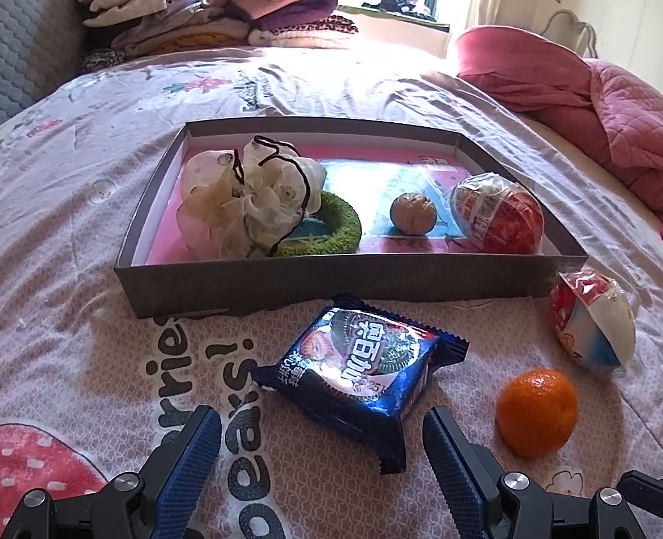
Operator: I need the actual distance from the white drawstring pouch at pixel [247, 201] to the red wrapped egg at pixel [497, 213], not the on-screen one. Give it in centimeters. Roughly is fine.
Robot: 15 centimetres.
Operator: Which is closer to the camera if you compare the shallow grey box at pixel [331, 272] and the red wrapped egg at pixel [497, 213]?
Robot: The shallow grey box.
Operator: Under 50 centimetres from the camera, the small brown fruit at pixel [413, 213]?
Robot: Yes.
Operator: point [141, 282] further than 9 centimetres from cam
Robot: Yes.
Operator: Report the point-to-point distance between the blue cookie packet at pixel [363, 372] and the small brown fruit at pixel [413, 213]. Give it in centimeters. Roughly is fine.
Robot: 13 centimetres.
